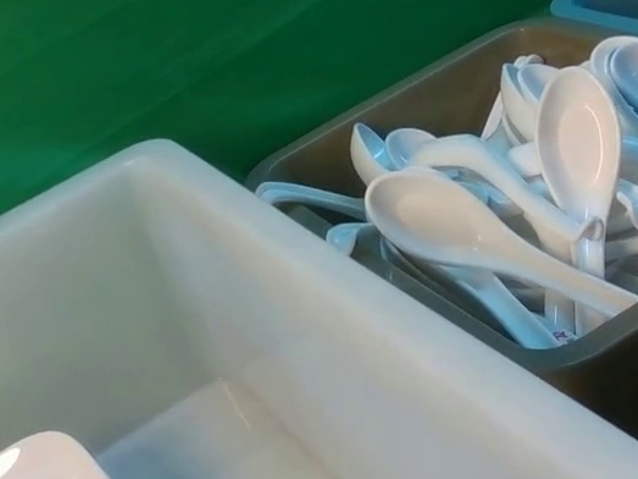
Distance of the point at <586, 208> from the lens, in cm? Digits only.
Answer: 52.2
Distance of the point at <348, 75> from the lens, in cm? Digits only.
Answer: 69.6
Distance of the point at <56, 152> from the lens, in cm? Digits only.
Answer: 62.6
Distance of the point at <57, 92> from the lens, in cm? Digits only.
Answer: 61.5
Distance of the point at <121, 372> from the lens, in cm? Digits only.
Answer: 64.4
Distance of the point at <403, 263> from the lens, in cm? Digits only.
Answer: 55.1
